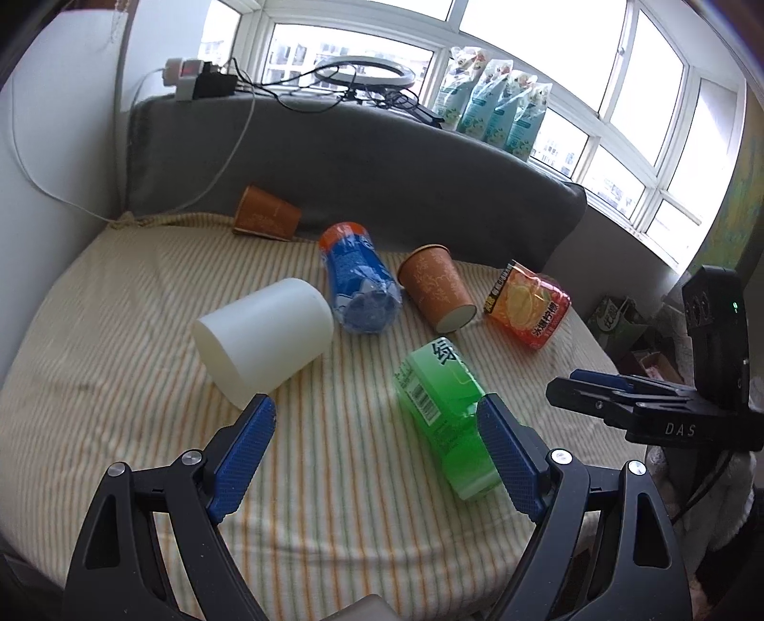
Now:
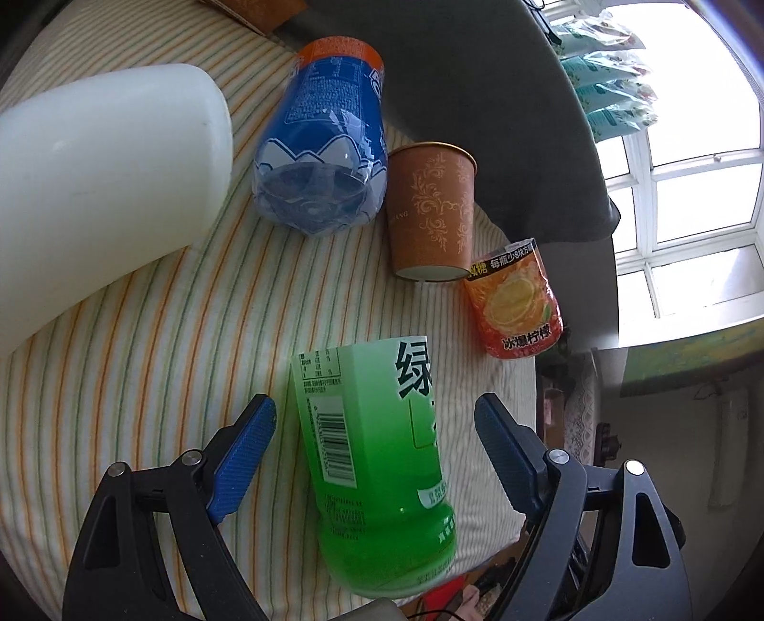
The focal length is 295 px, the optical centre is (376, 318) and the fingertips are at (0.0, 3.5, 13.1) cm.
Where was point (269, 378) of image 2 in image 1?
[388, 400]
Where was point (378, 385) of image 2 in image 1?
[426, 366]
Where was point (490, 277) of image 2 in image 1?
[498, 301]
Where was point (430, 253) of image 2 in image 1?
[443, 308]
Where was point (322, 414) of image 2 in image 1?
[413, 392]
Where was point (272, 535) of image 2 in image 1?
[417, 486]
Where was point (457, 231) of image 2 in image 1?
[451, 288]
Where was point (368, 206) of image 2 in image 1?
[395, 302]
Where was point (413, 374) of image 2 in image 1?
[444, 353]
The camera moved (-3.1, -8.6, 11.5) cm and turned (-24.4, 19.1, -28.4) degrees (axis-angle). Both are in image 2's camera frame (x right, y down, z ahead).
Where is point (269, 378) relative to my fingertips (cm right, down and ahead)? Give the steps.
In image 1: (388, 400)
Lens distortion: small
Without the rotation = (388, 400) rotated by (24.4, -19.1, 28.4) degrees = (280, 247)
Shift in y = 247 - 378 = -131 px
Pixels from centre = 247 - 318 = -71 px
Depth = (focal length * move down - pixels from centre * move ahead) / shift = (295 * (-8.6) - (-71) * 11.5) / (-131) = (-2537 - (-816.5)) / (-131) = -1720.5 / (-131) = 13.1 cm
Right of the camera ~ -5.1 cm
Down from the camera ~ 2.8 cm
From the fingertips = (right, down, depth) - fingertips = (-5.1, 2.8, 13.1) - (0.0, 3.5, 13.1) = (-5.1, -0.7, 0.0) cm
Between the fingers? no
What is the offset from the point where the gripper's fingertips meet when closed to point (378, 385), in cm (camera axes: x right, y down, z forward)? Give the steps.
In image 1: (426, 366)
Lens distortion: small
Without the rotation = (426, 366) rotated by (24.4, -19.1, 28.4) degrees = (332, 236)
Shift in y = 236 - 385 = -149 px
Pixels from centre = 236 - 318 = -82 px
Depth = (focal length * move down - pixels from centre * move ahead) / shift = (295 * (-8.6) - (-82) * 11.5) / (-149) = (-2537 - (-943)) / (-149) = -1594 / (-149) = 10.7 cm
Right of the camera = (x - centre x) * depth / focal length = (378 - 376) * 10.7 / 295 = 0.1 cm
Down from the camera = (y - centre y) * depth / focal length = (385 - 318) * 10.7 / 295 = 2.4 cm
From the fingertips = (right, down, depth) - fingertips = (0.1, 2.4, 10.7) - (0.0, 3.5, 13.1) = (0.1, -1.1, -2.4) cm
Between the fingers? maybe
